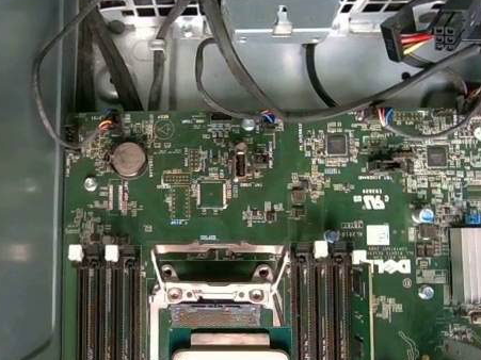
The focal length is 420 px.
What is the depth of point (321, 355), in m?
0.238
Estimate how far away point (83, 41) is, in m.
0.275
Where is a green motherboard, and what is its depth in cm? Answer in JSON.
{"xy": [348, 208], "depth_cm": 24.5}
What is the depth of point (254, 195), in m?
0.248
